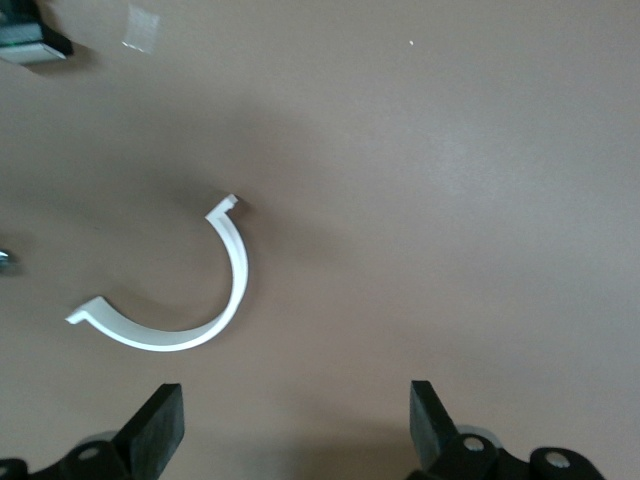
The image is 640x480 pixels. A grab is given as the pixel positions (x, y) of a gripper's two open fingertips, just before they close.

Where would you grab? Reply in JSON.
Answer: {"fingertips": [[202, 313], [224, 337]]}

